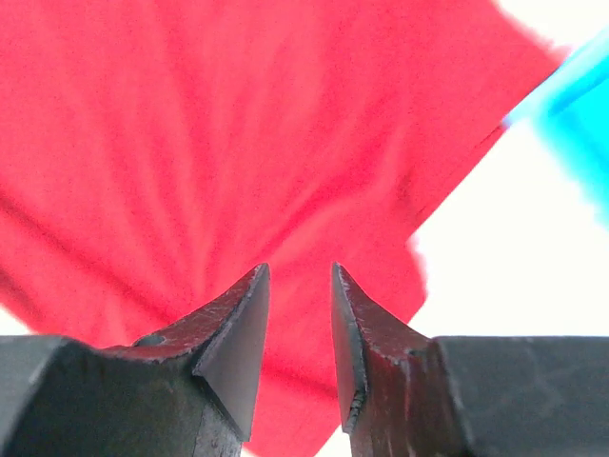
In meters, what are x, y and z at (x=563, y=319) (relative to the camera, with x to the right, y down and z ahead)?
(0.205, 0.076, 0.301)

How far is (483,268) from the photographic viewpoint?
0.954 ft

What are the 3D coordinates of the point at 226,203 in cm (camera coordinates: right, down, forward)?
(-6.4, -1.7, 28.1)

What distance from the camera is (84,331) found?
0.32m

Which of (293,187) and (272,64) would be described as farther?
(293,187)

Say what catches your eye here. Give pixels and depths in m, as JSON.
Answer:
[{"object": "folded teal-blue t-shirt", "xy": [580, 105], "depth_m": 0.253}]

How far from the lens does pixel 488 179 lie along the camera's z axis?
0.27 m

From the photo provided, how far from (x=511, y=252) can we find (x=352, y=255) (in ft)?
0.40

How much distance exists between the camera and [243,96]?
0.26m

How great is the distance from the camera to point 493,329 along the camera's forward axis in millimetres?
305

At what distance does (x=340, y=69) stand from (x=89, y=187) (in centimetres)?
20.4

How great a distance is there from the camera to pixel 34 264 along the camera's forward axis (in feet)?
0.98

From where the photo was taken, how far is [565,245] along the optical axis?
28.4 centimetres

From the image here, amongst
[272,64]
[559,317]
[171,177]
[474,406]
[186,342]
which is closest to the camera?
[474,406]

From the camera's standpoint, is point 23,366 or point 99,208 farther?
point 99,208

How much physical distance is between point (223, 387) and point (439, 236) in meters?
0.24

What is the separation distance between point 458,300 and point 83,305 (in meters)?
0.31

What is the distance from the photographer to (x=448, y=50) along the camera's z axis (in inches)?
9.81
